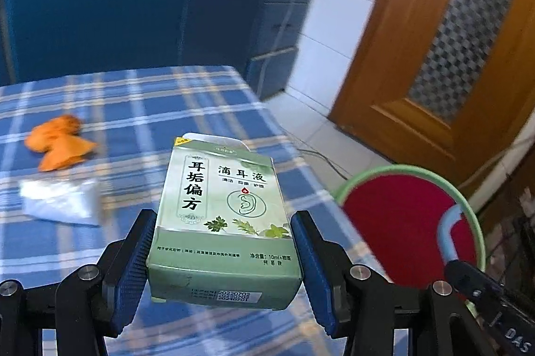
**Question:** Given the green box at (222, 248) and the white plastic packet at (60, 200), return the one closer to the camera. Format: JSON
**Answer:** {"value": "green box"}

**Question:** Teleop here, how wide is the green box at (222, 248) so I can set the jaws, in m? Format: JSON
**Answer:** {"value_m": 0.053}

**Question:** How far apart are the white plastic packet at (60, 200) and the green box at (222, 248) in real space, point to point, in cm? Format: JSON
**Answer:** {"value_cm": 15.6}

